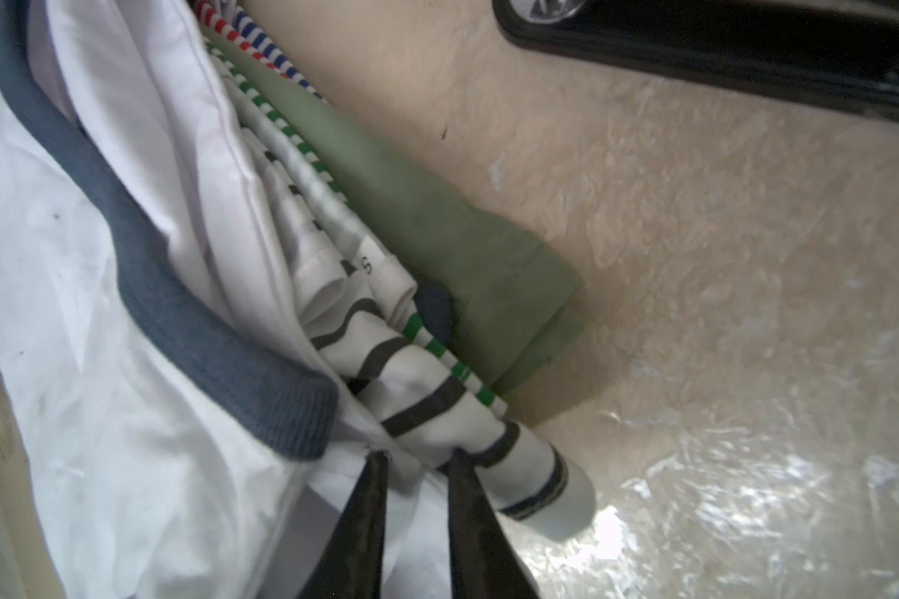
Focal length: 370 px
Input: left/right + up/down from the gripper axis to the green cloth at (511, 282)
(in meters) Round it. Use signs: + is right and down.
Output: (+0.03, -0.04)
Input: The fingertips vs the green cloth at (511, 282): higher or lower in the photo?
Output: lower
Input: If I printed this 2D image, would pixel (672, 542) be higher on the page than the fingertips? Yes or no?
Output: no
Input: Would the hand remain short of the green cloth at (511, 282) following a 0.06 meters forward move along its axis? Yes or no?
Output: no
